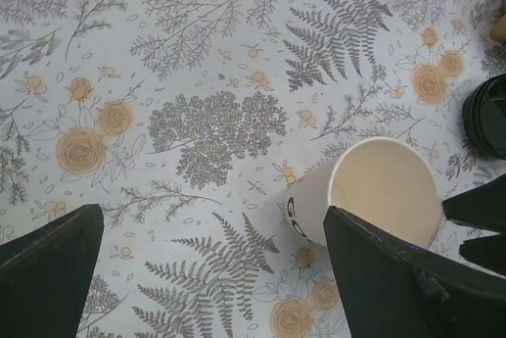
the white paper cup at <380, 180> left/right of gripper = right
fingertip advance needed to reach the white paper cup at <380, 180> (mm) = 111
